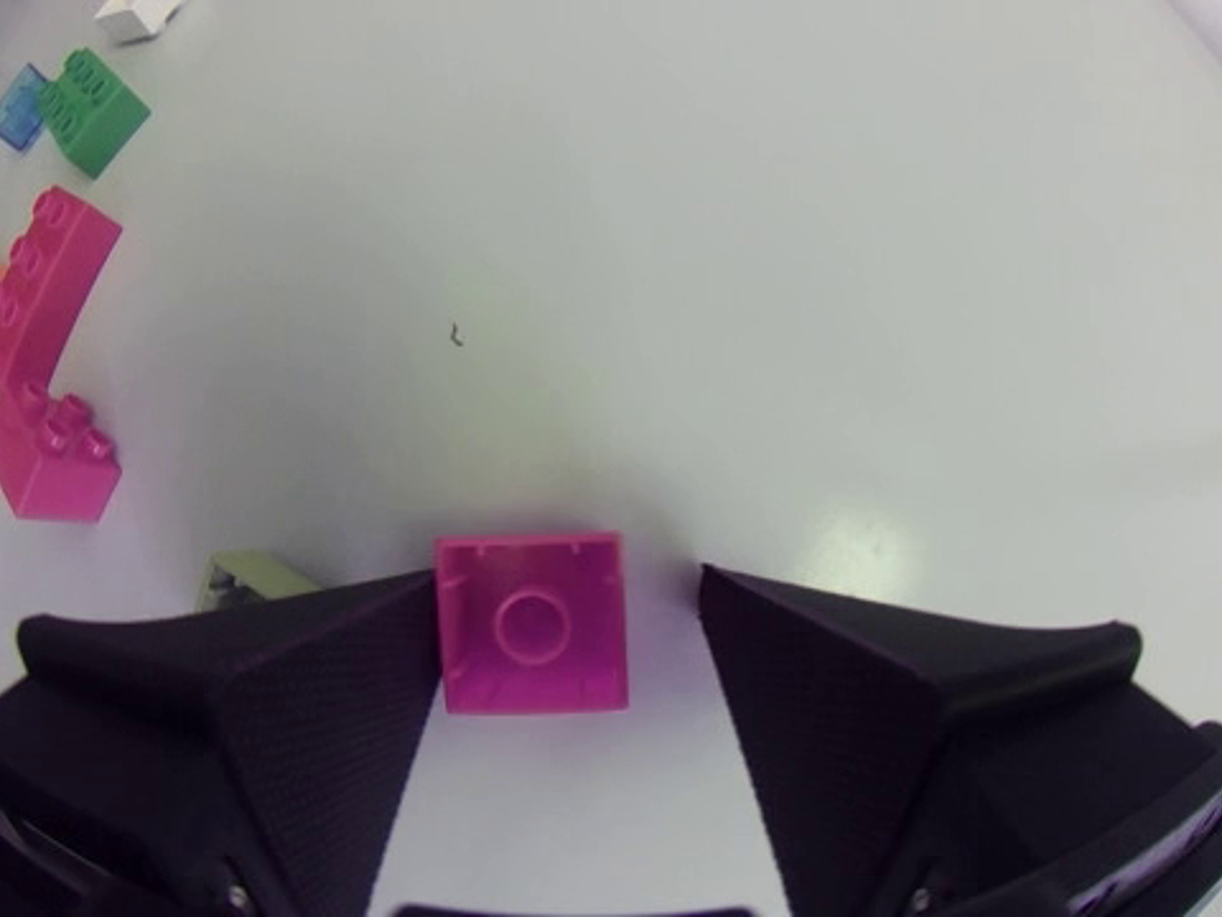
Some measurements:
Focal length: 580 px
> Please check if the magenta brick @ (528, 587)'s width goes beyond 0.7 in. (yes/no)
yes
